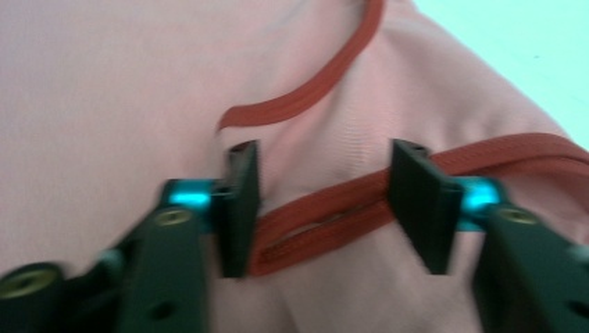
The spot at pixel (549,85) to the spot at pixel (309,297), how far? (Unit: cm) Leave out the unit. 17.8
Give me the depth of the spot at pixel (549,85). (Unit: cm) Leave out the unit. 16.6
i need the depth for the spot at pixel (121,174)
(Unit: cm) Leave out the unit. 11.1
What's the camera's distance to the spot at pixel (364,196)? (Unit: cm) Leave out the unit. 9.5
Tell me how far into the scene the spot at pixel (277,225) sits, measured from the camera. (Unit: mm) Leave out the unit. 94
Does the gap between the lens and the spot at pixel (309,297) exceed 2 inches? Yes.
